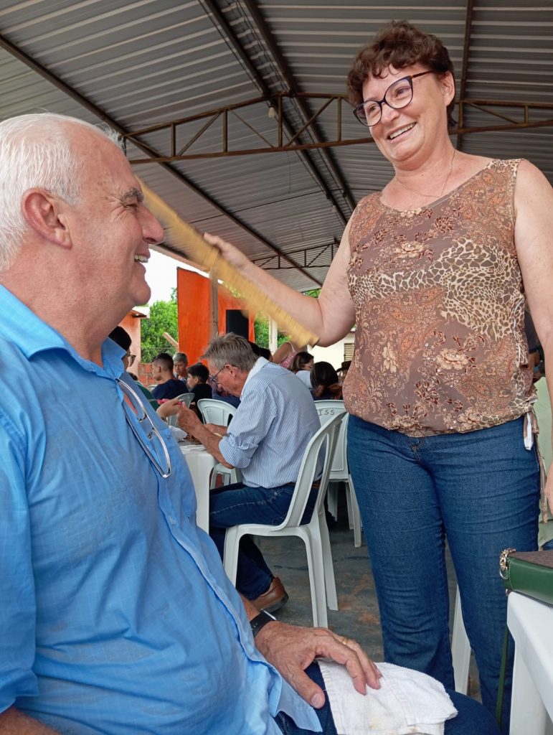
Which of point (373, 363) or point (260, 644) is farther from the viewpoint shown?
point (373, 363)

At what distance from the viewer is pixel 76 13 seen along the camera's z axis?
523cm

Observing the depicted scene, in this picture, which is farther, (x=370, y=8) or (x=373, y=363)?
(x=370, y=8)

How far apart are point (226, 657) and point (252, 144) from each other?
8.97 meters

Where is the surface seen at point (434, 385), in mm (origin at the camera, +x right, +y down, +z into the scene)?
(358, 40, 1444)

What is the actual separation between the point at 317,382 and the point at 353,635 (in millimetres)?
2751

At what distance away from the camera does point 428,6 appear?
17.3 ft

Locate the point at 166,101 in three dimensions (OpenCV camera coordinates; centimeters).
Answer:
(-127, -306, 734)

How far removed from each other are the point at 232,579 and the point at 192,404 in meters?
3.21

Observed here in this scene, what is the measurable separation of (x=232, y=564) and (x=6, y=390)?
2.40 metres

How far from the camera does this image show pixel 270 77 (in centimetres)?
731

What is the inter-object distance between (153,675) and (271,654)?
1.20ft

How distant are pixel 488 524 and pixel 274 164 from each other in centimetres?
934

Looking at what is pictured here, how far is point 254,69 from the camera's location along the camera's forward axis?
7016 millimetres

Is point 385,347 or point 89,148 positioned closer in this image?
point 89,148

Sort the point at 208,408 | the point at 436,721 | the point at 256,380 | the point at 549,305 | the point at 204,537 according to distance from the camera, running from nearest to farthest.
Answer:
the point at 436,721, the point at 204,537, the point at 549,305, the point at 256,380, the point at 208,408

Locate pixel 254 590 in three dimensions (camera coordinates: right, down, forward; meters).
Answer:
(-0.11, 1.11, 3.18)

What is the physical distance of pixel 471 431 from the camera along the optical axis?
1424 millimetres

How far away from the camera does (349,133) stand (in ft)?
29.5

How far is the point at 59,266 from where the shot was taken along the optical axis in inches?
38.2

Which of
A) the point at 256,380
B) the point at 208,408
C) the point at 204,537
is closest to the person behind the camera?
the point at 204,537

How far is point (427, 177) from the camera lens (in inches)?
60.7

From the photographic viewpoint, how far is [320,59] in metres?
6.73
